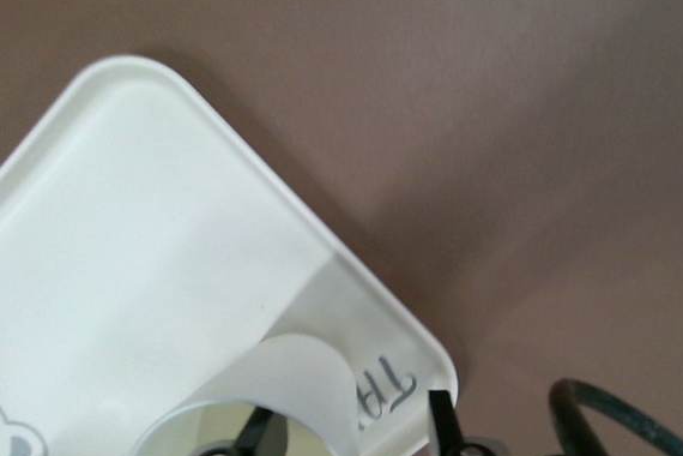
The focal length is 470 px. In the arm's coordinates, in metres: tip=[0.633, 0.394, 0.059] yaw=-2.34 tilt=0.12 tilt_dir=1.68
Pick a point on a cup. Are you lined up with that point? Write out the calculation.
Cup: at (298, 390)
Spot straight below the gripper: (355, 412)
Offset right in the picture ≈ -0.017 m
Offset up in the picture ≈ 0.013 m
Picture right, in the arm's axes = (cos(yaw), sin(yaw)) = (cos(-2.34), sin(-2.34)) = (-0.696, -0.718)
Picture up, in the arm's axes = (-sin(yaw), cos(yaw)) = (0.718, -0.696)
Move = offset right × picture right + offset up × picture up = -0.017 × (-0.696, -0.718) + 0.013 × (0.718, -0.696) = (0.021, 0.003) m
Target = tip + move = (0.633, 0.394) + (0.021, 0.003) = (0.654, 0.397) m
Distance to move = √(0.021² + 0.003²) = 0.021 m
Lined up (within 0.02 m)? 0.021 ≥ 0.02, so no
